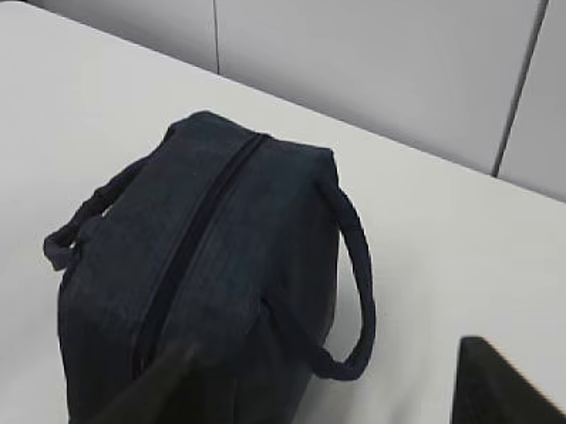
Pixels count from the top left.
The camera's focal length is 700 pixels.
How much approach distance remains between the fingertips and the bag at (205, 248) in centimetres? Tell me briefly.
Answer:
It's 25.1 cm.
tcp to the zipper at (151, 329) along the approach axis, how far
(in centimetres) Tell me briefly.
Answer:
21.6 cm or so.
Which way should I jog the tool to line it up with the zipper, left or right? Tell me briefly.
Answer:
Left, no doubt.
How far to the side of the end effector does the bag at (205, 248) lie in centimetres? Tell me briefly.
Answer:
Looks like 6.2 cm left.
